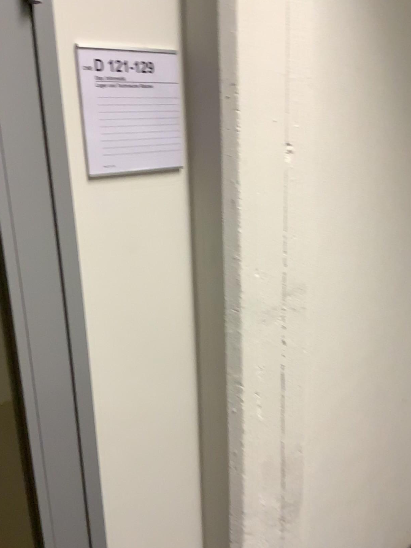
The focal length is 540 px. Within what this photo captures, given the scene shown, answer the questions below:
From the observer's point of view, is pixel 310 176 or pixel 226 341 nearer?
pixel 226 341

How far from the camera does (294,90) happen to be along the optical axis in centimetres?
111

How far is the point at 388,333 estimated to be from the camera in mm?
1647

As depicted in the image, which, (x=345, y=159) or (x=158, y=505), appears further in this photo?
(x=345, y=159)

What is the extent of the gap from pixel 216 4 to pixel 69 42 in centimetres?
27

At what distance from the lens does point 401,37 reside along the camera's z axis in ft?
4.56

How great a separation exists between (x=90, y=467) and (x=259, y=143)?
28.6 inches

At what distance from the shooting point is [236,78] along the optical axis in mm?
996

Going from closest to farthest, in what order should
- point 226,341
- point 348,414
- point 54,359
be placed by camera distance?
point 54,359
point 226,341
point 348,414

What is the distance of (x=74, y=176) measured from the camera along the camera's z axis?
3.08 feet

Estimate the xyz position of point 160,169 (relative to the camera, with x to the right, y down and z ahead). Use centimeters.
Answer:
(-9, -21, 106)

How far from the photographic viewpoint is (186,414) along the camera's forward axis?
4.07ft

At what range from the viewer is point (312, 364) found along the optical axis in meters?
1.38

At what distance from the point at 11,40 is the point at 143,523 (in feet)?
3.33

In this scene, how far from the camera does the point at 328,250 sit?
133 centimetres

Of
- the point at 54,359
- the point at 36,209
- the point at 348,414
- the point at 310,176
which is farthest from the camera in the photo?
the point at 348,414

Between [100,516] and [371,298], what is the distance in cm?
91

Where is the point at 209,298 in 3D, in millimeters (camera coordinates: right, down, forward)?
(7, 52, 1142)

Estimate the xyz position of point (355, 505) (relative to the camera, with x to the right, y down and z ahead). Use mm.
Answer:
(477, 736, 1710)

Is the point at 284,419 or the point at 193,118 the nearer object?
the point at 193,118

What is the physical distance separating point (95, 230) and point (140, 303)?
0.19 m

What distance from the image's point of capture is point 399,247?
158 centimetres

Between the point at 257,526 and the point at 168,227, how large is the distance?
0.77 meters
